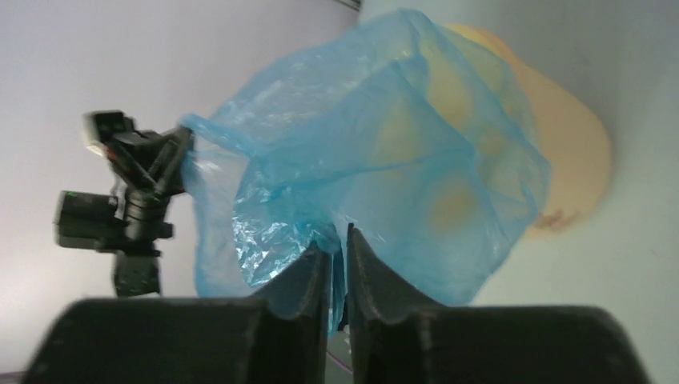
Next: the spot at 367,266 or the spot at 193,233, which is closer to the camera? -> spot at 367,266
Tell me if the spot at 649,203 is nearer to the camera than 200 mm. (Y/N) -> N.
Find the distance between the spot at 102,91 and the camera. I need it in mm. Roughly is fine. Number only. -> 719
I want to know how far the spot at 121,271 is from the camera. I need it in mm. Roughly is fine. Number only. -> 459
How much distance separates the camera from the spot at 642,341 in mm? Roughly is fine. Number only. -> 378
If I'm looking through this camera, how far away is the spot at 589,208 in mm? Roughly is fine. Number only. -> 431
